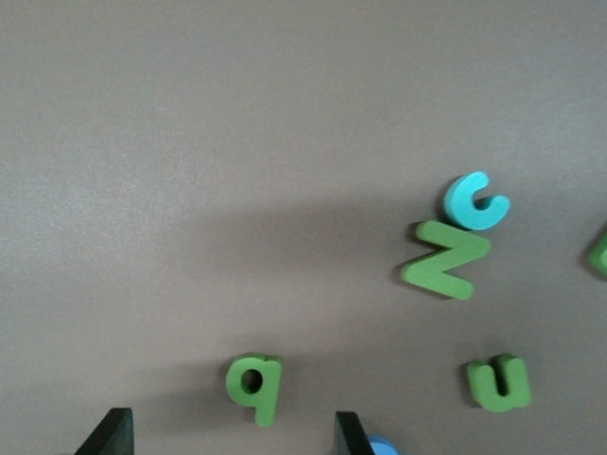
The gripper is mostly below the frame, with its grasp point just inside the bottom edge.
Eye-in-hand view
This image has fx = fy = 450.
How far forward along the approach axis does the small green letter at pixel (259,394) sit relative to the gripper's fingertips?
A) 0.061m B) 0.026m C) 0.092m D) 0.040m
D
